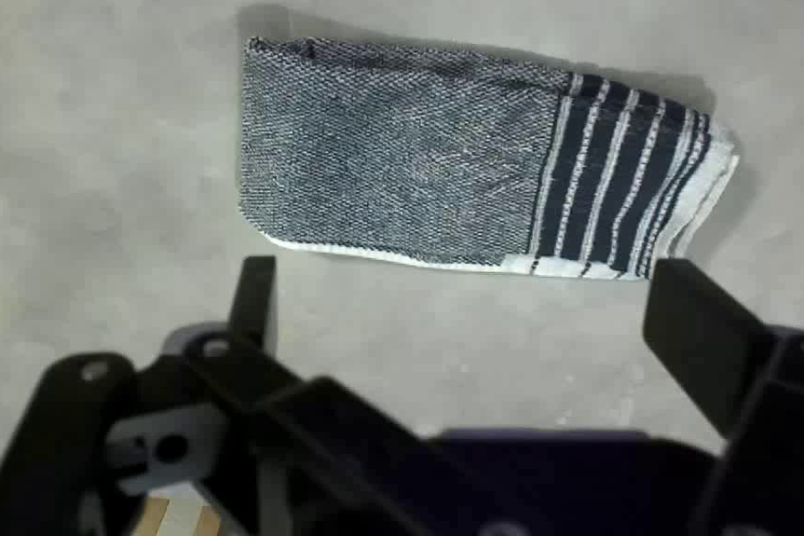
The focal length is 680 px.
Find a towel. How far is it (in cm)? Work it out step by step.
Position in the image: (456, 159)
Opposite edges: (240, 142), (727, 180)
Apparent size = √((727 − 240)² + (180 − 142)²) = 488 px
Physical size ≈ 33.6 cm
Depth = focal length × physical size / apparent size = 680 × 33.6 / 488 = 46.8 cm
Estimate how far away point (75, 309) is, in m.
0.646
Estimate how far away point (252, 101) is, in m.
0.481
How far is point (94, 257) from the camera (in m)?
0.613
